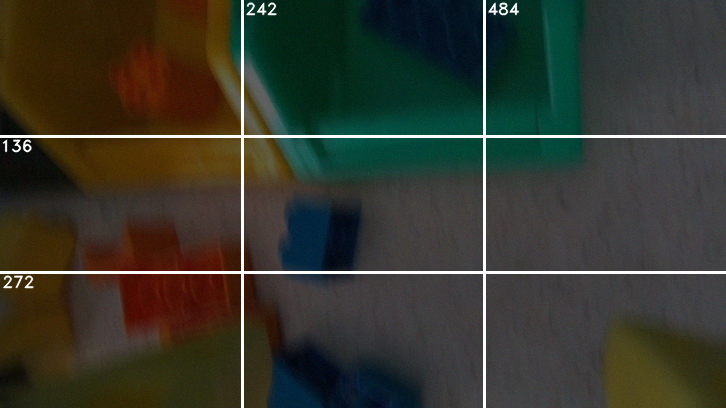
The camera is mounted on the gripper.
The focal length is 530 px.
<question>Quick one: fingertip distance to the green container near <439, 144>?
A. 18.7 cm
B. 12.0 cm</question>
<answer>B</answer>
